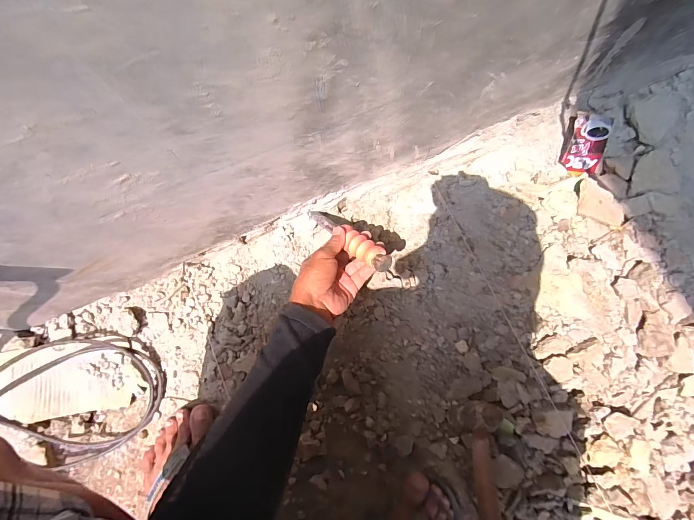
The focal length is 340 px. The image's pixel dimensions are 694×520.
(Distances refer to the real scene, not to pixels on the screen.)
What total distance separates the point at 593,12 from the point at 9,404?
96.2 centimetres

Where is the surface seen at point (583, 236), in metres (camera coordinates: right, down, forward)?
(0.406, -0.040, 0.587)

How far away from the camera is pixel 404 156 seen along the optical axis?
536 millimetres

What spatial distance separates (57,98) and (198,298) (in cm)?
40.9

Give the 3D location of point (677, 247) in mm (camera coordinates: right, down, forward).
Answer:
(573, -22, 592)

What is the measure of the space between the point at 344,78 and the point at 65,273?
0.452 metres

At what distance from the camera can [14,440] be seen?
532mm

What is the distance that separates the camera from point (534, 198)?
0.600 m

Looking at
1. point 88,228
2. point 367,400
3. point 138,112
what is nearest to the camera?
point 138,112

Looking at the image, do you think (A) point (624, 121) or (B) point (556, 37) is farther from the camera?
(A) point (624, 121)

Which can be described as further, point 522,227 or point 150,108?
point 522,227

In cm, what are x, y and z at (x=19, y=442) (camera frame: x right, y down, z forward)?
(-50.5, 28.1, 53.4)

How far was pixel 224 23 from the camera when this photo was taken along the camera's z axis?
240mm

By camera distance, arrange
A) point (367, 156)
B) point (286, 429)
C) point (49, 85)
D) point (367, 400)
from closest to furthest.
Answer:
point (49, 85) → point (286, 429) → point (367, 156) → point (367, 400)

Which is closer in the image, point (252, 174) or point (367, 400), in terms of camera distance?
point (252, 174)

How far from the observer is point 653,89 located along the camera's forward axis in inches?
23.60

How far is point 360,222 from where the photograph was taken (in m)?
0.624

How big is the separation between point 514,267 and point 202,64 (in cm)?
54.9

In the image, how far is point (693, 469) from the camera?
54.9cm

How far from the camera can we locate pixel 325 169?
1.583 ft

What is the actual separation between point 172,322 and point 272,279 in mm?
188

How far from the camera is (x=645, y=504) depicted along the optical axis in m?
0.545

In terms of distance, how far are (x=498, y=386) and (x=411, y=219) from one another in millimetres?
319
